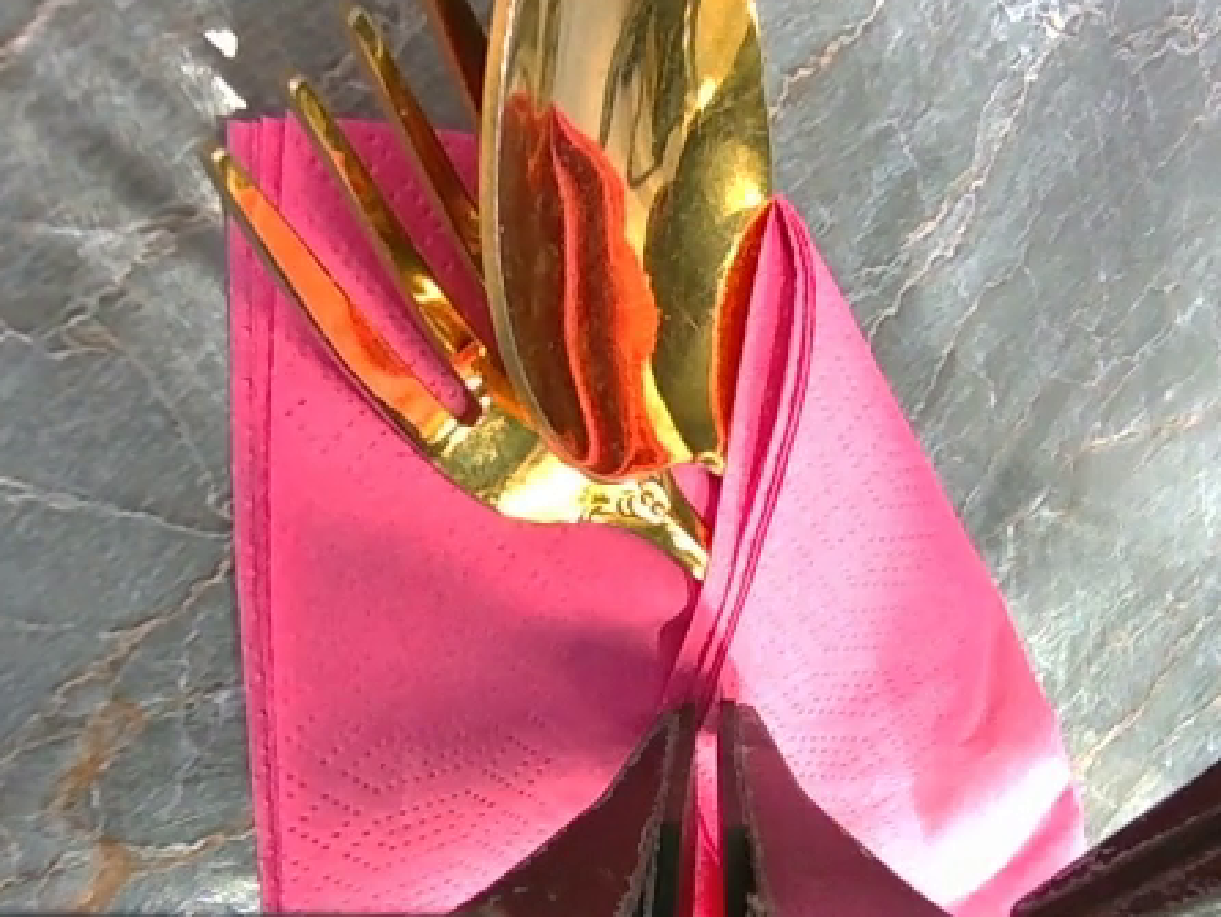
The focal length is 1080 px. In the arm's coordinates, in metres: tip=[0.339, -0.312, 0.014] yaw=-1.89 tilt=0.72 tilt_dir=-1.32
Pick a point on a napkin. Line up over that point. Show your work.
Napkin: pixel (461, 663)
Where the gripper would land: (703, 732)
Error right in the image ≈ -0.032 m
Error up in the image ≈ 0.022 m
Image right, in the arm's axes = (cos(yaw), sin(yaw)) = (cos(-1.89), sin(-1.89)) = (-0.314, -0.949)
Image up, in the arm's axes = (-sin(yaw), cos(yaw)) = (0.949, -0.314)
Move = error right * image right + error up * image up = -0.032 * (-0.314, -0.949) + 0.022 * (0.949, -0.314) = (0.031, 0.023) m
Goal = tip + move = (0.339, -0.312) + (0.031, 0.023) = (0.370, -0.289) m
Length of the move = sqrt(0.031^2 + 0.023^2) = 0.039 m
Already lined up (within 0.02 m)? 0.039 >= 0.02, so no
